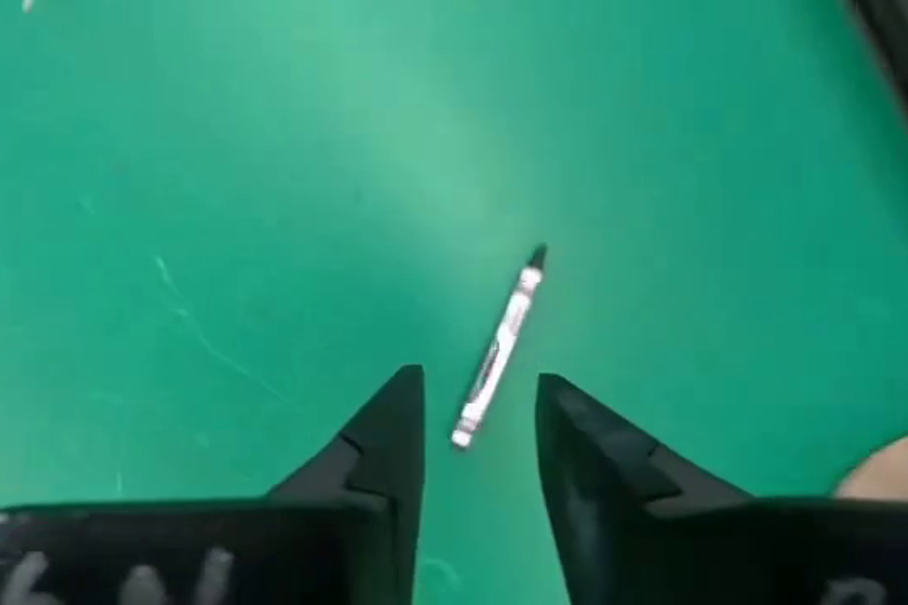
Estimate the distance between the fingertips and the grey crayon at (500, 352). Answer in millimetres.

106

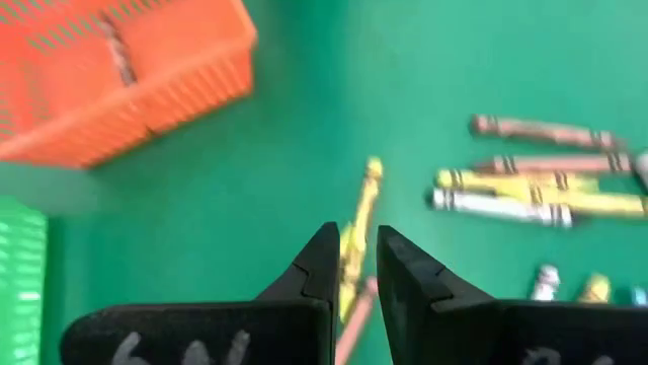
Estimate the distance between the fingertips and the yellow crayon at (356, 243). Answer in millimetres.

80

